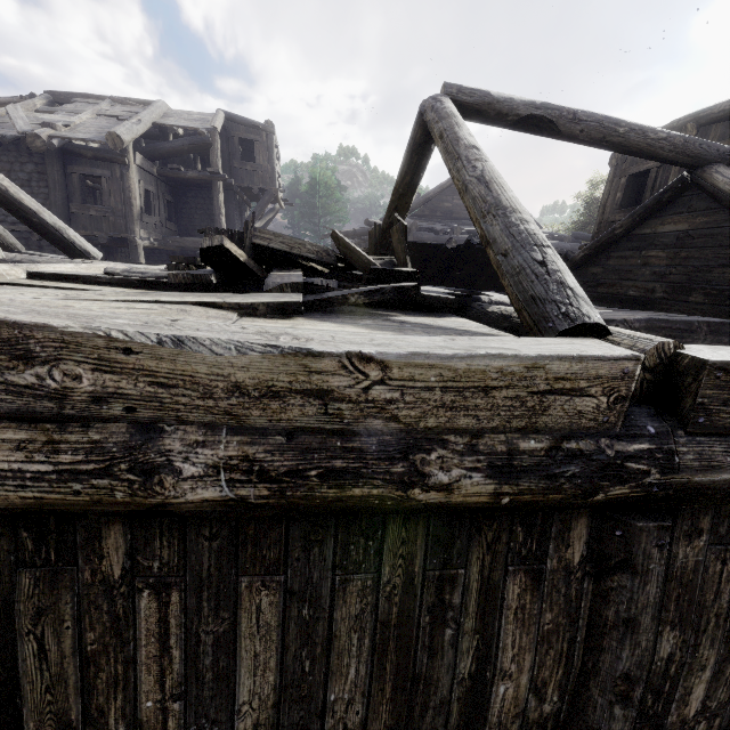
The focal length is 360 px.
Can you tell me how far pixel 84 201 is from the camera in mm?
13070

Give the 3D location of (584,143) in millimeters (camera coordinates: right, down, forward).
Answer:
(3626, -3663, 6027)

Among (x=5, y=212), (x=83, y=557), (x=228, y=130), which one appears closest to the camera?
(x=83, y=557)

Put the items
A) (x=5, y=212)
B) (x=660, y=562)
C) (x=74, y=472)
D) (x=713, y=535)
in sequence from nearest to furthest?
1. (x=74, y=472)
2. (x=660, y=562)
3. (x=713, y=535)
4. (x=5, y=212)

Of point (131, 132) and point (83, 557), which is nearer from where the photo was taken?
point (83, 557)

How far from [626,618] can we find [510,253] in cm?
245

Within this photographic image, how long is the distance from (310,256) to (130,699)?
4190 mm

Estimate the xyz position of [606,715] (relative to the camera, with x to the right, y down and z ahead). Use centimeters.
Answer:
(139, 202, 210)

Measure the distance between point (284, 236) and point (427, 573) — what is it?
3.95 metres

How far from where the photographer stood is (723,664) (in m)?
2.32

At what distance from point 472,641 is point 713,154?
819 centimetres

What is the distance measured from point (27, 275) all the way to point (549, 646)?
512cm

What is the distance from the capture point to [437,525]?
1.89 meters

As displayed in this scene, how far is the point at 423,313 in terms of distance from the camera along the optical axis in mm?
3938

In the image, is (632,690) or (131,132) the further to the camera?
(131,132)

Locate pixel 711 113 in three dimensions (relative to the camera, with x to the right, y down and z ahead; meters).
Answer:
(7.95, -5.78, 8.38)

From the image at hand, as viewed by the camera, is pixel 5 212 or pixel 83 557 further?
pixel 5 212

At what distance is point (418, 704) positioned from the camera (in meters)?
2.08

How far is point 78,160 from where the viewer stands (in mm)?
12594

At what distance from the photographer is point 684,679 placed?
2293 mm

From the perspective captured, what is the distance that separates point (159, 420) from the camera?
5.12 feet

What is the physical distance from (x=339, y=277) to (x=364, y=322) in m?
2.15

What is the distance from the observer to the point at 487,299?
246 inches
